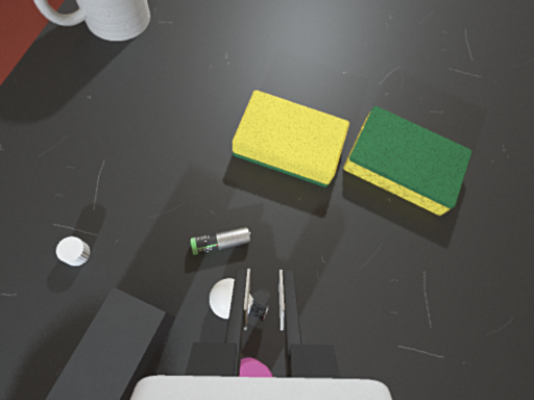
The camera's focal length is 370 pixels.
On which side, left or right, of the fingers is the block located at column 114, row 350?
left
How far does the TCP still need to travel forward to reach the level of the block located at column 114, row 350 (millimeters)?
23 millimeters
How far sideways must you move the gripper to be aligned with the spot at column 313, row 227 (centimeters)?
right 4.3 centimeters
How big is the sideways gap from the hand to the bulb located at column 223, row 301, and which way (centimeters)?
left 3.2 centimeters
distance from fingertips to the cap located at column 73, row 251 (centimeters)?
18.7 centimeters
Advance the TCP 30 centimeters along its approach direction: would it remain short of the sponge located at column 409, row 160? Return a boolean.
false
